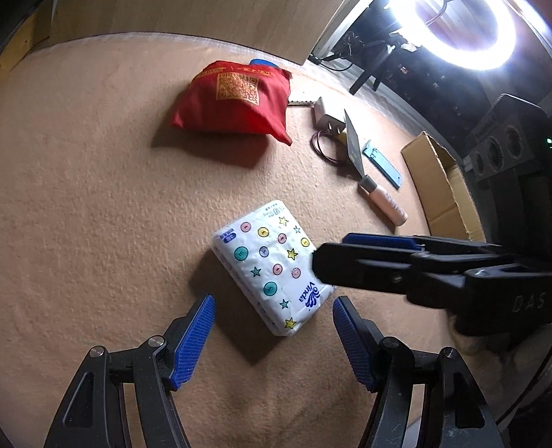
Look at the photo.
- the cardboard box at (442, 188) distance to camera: 265 mm
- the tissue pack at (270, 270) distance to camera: 120 mm
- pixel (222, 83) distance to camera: 148 mm
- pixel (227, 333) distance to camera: 123 mm
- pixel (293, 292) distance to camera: 121 mm
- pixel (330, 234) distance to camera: 190 mm
